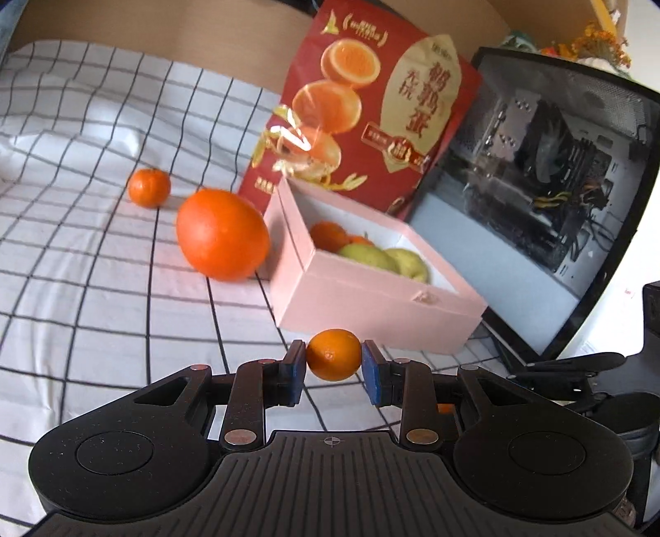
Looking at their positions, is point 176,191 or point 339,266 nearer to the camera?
point 339,266

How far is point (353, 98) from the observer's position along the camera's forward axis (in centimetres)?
35.6

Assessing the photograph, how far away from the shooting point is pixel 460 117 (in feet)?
1.373

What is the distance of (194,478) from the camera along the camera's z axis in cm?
4.4

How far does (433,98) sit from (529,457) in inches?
18.03

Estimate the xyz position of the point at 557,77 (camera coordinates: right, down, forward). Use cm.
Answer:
(33.2, -28.5, 28.8)

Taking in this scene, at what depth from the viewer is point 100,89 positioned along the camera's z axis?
0.267 meters

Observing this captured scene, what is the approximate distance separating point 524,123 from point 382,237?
0.934ft

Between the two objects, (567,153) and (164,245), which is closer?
(164,245)

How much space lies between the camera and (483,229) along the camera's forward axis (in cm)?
40.1

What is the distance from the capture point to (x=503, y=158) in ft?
1.264

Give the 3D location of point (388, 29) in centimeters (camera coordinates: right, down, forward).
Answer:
(8.2, -34.0, 32.7)

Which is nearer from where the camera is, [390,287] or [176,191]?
[390,287]

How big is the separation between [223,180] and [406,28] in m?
0.347

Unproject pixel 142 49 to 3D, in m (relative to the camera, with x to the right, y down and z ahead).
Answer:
(-0.258, -0.307, 0.282)

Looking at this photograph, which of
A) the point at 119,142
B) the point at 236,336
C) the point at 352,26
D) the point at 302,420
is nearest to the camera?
the point at 302,420

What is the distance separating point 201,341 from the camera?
0.591 ft

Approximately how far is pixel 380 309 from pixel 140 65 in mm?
438

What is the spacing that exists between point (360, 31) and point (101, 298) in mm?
423

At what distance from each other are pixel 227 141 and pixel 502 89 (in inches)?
17.62

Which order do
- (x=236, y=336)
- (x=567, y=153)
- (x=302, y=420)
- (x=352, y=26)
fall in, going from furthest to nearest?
(x=567, y=153) → (x=352, y=26) → (x=236, y=336) → (x=302, y=420)

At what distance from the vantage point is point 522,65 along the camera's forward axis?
333 mm

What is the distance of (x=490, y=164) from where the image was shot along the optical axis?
44.5 cm
